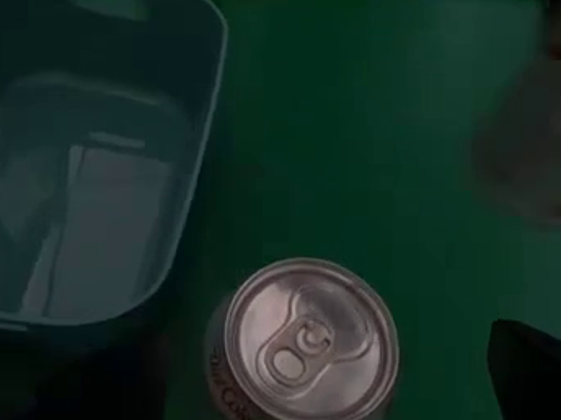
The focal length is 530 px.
**The lone silver can at pixel <299, 363> — depth, in centimetres? Return JSON.**
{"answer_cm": 15.8}

**Along the gripper frame's vertical axis, how far is the lone silver can at pixel <299, 363> from where the gripper points, in centimetres? Return JSON. Positive means up.**
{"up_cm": -3.1}

